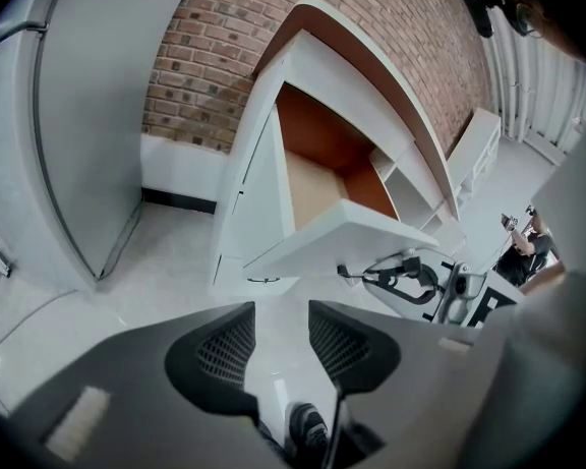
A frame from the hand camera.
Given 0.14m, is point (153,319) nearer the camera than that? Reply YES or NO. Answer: NO
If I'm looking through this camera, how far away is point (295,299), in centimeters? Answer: Close to 68.4cm.
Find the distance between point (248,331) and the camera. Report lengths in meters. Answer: Depth: 0.091m.
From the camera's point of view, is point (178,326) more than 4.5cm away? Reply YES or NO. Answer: YES
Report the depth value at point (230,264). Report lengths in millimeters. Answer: Point (230,264) sits about 390mm away.
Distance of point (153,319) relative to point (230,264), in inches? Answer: Just about 14.0in.
